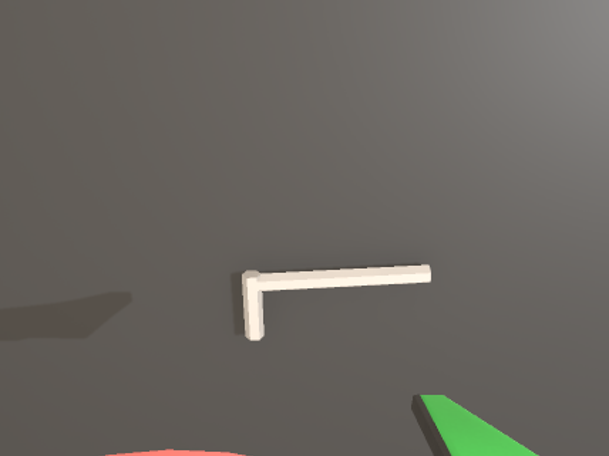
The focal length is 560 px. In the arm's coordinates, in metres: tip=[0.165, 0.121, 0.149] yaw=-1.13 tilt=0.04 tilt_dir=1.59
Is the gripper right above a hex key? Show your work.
Hex key: pixel (318, 280)
Where the gripper would land: (210, 248)
Error right in the image ≈ 0.041 m
Error up in the image ≈ -0.009 m
Image right, in the arm's axes = (cos(yaw), sin(yaw)) = (cos(-1.13), sin(-1.13)) = (0.427, -0.904)
Image up, in the arm's axes = (-sin(yaw), cos(yaw)) = (0.904, 0.427)
Move = error right × image right + error up × image up = 0.041 × (0.427, -0.904) + (-0.009) × (0.904, 0.427) = (0.009, -0.041) m
Target = tip + move = (0.165, 0.121) + (0.009, -0.041) = (0.174, 0.080) m
Distance to move = √(0.009² + (-0.041)²) = 0.042 m
Lined up (within 0.02 m)? 0.042 ≥ 0.02, so no
